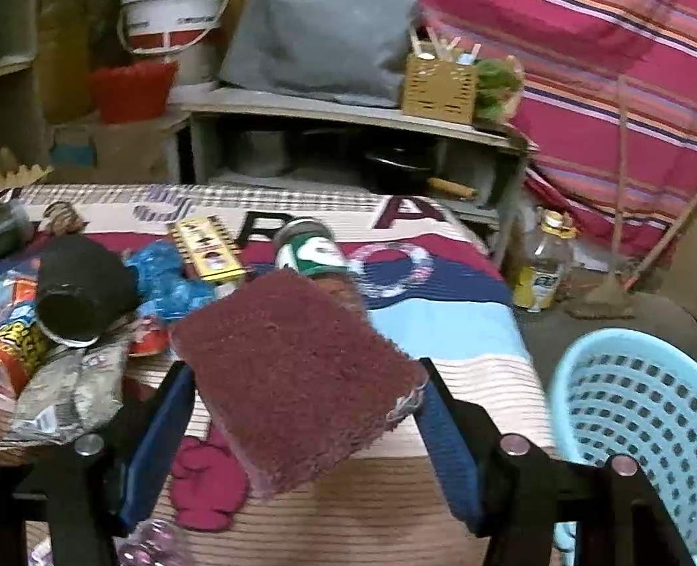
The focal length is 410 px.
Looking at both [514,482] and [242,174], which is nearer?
[514,482]

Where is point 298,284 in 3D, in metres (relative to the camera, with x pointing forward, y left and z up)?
(0.146, 0.018, -0.001)

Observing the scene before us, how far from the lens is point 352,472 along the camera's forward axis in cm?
21.9

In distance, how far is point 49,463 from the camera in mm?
58

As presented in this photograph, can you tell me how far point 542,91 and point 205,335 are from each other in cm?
129.0

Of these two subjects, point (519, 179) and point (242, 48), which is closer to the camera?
point (519, 179)

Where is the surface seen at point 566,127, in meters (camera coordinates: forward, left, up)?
(1.113, -0.720, 0.483)

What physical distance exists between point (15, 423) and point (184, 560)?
0.141 m

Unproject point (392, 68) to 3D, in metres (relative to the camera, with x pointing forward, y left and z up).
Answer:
(0.785, -0.106, 0.456)

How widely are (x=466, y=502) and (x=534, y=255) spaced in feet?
3.767

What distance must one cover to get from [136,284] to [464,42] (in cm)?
110.7

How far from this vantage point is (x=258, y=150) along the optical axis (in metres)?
0.921

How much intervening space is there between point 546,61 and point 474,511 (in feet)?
4.304

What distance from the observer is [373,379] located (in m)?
0.112

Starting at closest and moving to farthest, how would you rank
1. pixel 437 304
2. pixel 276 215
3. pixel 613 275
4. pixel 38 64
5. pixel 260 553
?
pixel 260 553, pixel 437 304, pixel 276 215, pixel 38 64, pixel 613 275

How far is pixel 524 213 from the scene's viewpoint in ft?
3.952

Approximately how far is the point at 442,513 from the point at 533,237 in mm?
1062

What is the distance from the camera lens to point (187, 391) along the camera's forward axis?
104 mm

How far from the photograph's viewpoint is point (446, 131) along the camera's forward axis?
0.752m

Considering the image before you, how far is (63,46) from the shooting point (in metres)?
0.695

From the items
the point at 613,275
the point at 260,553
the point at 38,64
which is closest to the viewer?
the point at 260,553

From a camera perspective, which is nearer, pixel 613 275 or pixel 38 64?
pixel 38 64

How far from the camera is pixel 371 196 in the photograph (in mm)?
529
